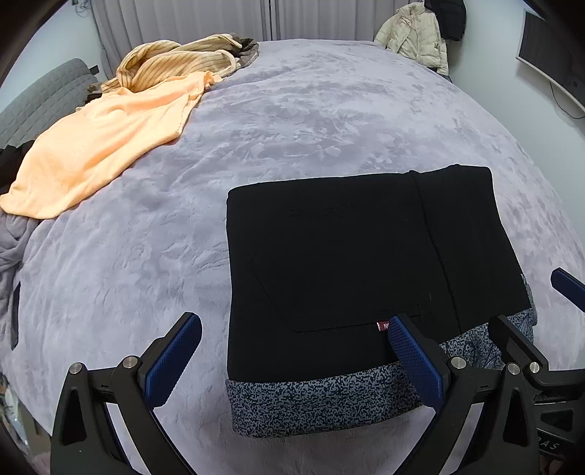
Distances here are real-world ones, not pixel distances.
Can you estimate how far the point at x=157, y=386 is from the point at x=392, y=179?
approx 0.221 m
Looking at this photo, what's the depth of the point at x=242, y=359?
I'd say 0.119 m.
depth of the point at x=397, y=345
0.098 m.
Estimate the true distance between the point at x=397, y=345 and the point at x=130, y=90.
0.983 m
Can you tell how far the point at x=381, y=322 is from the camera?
The depth is 0.126 m.
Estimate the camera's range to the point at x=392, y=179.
0.187 m, roughly.
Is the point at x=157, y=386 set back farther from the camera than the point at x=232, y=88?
no
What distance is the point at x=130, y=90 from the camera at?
Around 0.500 m.
